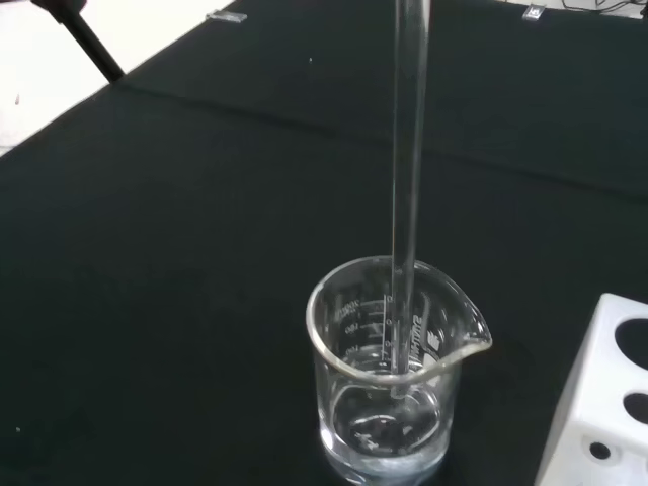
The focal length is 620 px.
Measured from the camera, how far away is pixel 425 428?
261 millimetres

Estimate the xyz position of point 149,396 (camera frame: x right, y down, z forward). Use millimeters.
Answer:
(-96, 83, 338)

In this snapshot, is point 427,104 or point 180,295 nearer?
point 180,295

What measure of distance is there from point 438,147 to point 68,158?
30.6 cm

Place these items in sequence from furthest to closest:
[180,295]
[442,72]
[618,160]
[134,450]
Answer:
[442,72] > [618,160] > [180,295] > [134,450]

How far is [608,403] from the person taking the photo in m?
0.229

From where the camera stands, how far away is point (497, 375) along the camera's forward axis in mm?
339

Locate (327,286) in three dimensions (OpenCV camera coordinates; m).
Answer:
(0.000, 0.018, 0.264)

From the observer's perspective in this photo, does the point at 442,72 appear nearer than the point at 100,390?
No

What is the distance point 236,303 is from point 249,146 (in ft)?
0.586

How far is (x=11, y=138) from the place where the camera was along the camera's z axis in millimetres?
1944

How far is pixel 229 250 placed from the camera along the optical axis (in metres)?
0.423

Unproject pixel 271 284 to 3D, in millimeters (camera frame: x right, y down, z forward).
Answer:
(-36, 26, 398)

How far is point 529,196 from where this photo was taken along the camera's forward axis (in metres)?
0.453

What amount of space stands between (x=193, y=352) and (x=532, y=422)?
0.617 feet

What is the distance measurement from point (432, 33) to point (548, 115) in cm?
19.4

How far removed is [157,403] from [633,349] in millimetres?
234

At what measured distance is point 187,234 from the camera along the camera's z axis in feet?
1.437

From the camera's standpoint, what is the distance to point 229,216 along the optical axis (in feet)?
1.481

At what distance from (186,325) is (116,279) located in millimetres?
66

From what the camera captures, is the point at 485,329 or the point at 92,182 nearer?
the point at 485,329

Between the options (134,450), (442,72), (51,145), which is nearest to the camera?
(134,450)

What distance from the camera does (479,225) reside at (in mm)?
433
